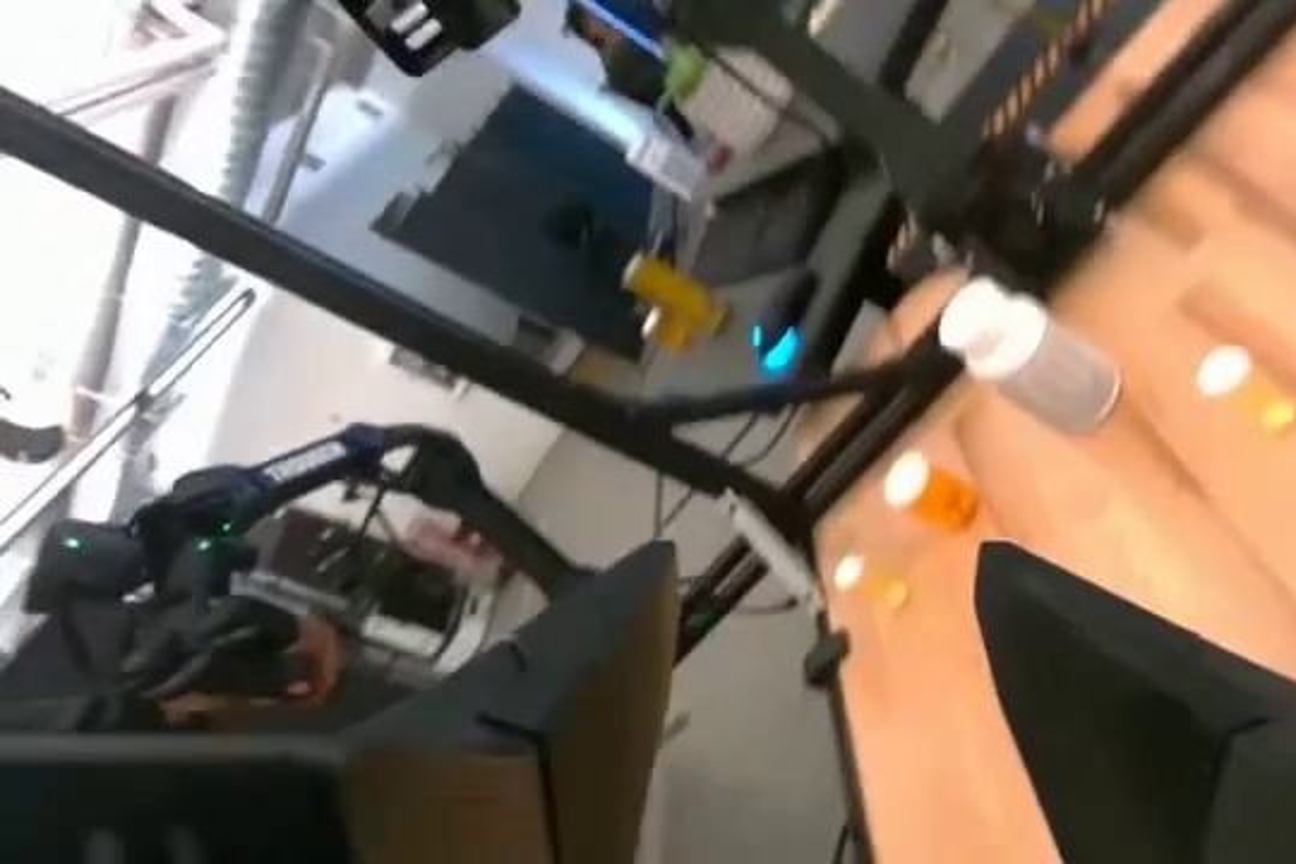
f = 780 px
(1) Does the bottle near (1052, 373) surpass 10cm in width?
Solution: no
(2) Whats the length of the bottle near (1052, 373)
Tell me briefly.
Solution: The true length of the bottle near (1052, 373), not its pixel size, is 14.1cm.
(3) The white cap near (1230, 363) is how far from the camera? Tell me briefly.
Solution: The estimated depth of the white cap near (1230, 363) from the camera is 42.2cm.
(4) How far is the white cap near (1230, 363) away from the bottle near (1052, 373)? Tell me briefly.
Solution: The bottle near (1052, 373) lies at a distance from the white cap near (1230, 363) of about 12.8cm.
